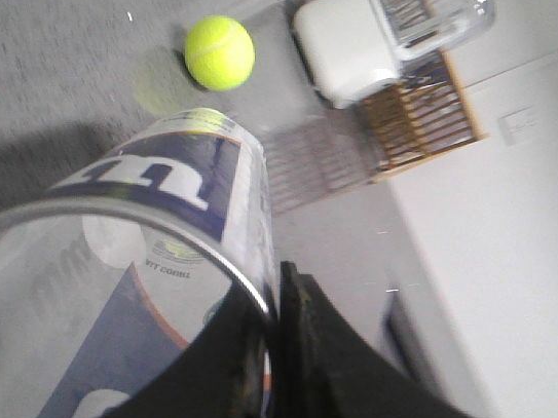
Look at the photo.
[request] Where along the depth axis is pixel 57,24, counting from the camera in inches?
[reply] Its depth is about 12.1 in.
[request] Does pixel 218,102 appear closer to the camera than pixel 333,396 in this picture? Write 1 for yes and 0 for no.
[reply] 0
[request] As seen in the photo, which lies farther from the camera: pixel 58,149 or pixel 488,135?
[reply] It's pixel 488,135.
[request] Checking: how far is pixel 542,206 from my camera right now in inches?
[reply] It's roughly 49.9 in from the lens.
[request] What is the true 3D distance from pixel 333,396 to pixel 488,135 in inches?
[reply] Just about 53.2 in.
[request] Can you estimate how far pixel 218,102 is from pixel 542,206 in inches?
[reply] Roughly 41.3 in in a straight line.
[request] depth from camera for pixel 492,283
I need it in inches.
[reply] Maybe 51.7 in.
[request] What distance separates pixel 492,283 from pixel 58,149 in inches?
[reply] Just about 49.4 in.
